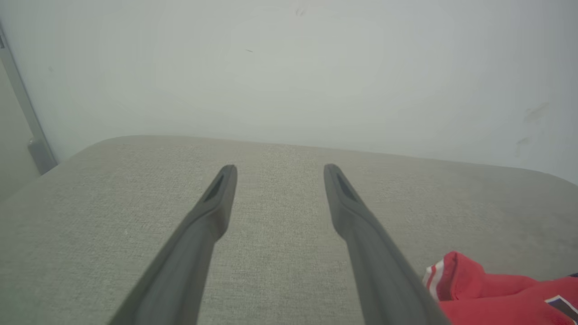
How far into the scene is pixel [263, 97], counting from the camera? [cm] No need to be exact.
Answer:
The depth is 58 cm.
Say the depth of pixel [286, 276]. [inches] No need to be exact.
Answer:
Depth: 8 in.
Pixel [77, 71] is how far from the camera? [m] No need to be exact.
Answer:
0.56 m from the camera.
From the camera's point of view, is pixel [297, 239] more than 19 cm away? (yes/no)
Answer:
Yes.
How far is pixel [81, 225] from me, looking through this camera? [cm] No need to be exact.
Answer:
Looks like 24 cm.
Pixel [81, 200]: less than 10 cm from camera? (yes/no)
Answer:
No.
